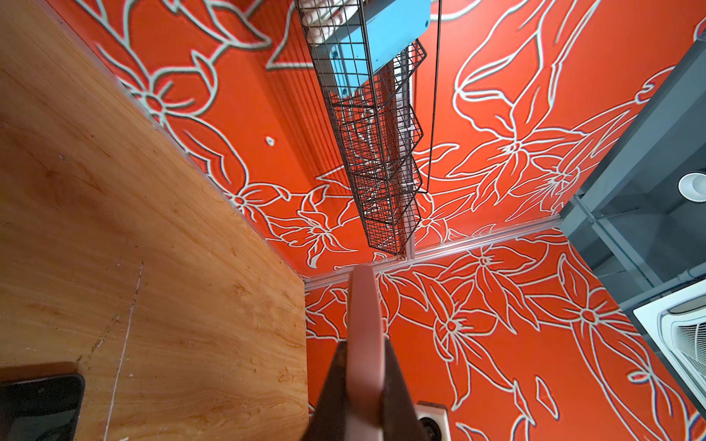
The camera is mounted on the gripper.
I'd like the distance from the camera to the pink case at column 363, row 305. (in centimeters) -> 7.9 cm
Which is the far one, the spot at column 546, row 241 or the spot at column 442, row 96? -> The spot at column 546, row 241
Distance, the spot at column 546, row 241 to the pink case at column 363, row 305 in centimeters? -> 101.6 cm
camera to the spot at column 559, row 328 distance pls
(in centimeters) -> 71.5 cm
